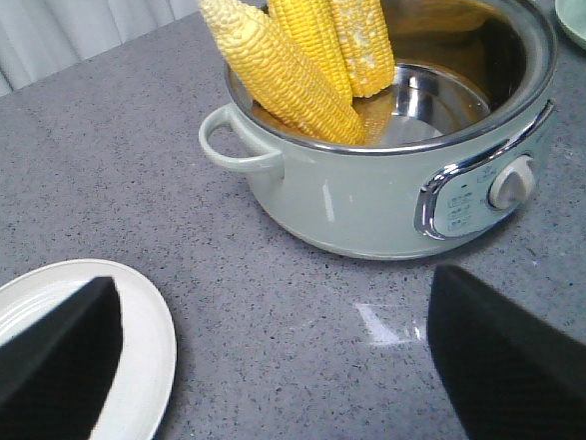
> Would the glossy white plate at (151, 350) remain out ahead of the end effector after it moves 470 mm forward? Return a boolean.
false
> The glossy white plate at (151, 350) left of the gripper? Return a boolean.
true
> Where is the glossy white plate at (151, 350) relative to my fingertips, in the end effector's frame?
87 mm left, 177 mm down and 193 mm forward
